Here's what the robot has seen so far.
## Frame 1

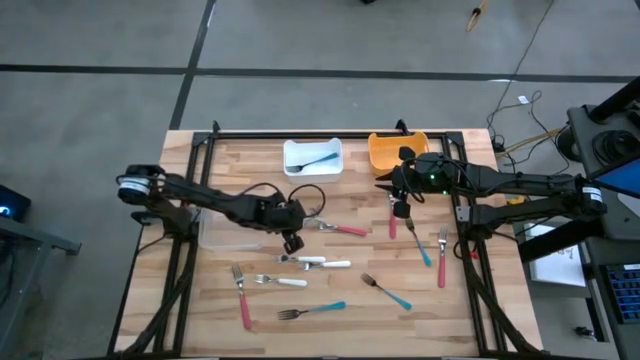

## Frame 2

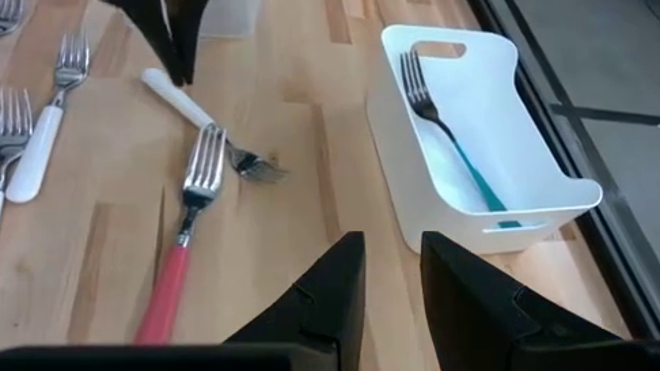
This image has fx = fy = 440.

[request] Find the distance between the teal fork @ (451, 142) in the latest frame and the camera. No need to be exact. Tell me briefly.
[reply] I'd estimate 407 millimetres.
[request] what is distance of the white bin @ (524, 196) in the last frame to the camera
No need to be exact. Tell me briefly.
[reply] About 383 millimetres from the camera.
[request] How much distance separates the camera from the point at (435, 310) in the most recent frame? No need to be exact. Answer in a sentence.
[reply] The point at (435, 310) in the most recent frame sits about 91 millimetres away.
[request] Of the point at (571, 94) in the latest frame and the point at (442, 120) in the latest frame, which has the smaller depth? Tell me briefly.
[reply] Closer: the point at (442, 120) in the latest frame
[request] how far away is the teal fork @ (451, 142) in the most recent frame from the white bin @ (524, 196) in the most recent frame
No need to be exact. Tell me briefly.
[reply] ~82 millimetres
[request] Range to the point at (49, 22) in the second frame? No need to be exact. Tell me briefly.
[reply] That's 415 millimetres.
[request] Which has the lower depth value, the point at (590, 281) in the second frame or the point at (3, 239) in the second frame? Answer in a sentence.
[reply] It looks like the point at (3, 239) in the second frame is nearer.
